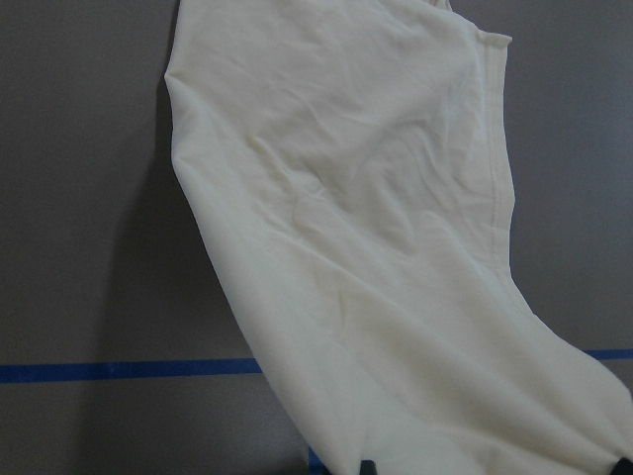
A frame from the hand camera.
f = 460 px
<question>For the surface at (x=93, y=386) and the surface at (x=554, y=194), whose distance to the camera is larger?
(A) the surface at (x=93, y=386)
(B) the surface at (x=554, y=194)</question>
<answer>(B) the surface at (x=554, y=194)</answer>
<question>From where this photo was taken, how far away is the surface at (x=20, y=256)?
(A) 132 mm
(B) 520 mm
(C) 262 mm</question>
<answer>(C) 262 mm</answer>
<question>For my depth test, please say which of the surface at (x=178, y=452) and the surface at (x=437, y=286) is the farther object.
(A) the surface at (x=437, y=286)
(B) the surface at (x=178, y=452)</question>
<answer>(A) the surface at (x=437, y=286)</answer>
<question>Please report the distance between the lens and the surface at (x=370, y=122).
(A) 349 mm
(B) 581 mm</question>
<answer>(A) 349 mm</answer>
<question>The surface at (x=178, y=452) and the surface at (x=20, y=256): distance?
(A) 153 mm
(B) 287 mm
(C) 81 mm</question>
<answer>(A) 153 mm</answer>
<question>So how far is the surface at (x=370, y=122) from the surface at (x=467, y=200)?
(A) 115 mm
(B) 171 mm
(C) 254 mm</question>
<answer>(A) 115 mm</answer>
